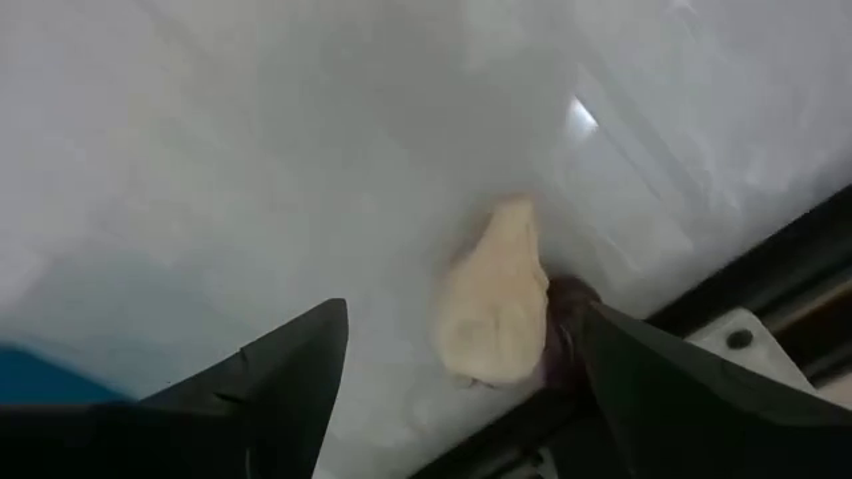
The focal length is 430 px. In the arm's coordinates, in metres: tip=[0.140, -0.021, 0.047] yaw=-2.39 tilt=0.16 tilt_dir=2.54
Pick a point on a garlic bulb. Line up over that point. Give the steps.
Garlic bulb: at (495, 296)
Where the gripper would land: (453, 214)
Offset right in the picture ≈ 0.013 m
Offset up in the picture ≈ -0.022 m
Picture right, in the arm's axes = (cos(yaw), sin(yaw)) = (cos(-2.39), sin(-2.39)) = (-0.731, -0.683)
Picture up, in the arm's axes = (-sin(yaw), cos(yaw)) = (0.683, -0.731)
Move = offset right × picture right + offset up × picture up = 0.013 × (-0.731, -0.683) + (-0.022) × (0.683, -0.731) = (-0.025, 0.007) m
Goal = tip + move = (0.140, -0.021) + (-0.025, 0.007) = (0.115, -0.014) m
Length of the move = √((-0.025)² + 0.007²) = 0.026 m
Already lined up (within 0.02 m)? 0.026 ≥ 0.02, so no
